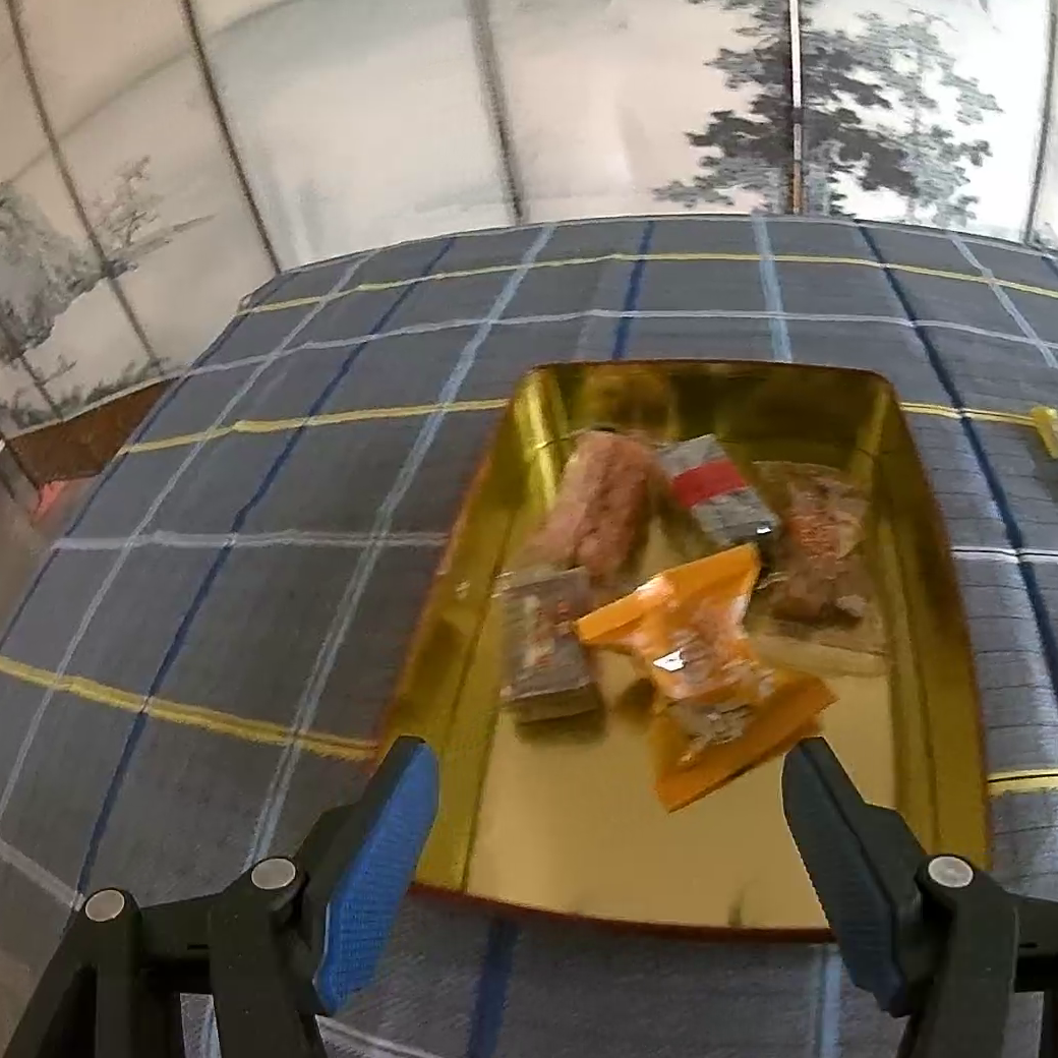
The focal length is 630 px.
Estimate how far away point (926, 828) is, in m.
0.180
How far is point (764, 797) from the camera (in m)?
0.199
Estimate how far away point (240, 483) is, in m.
0.347
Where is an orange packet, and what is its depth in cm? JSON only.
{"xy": [727, 709], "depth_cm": 19.5}
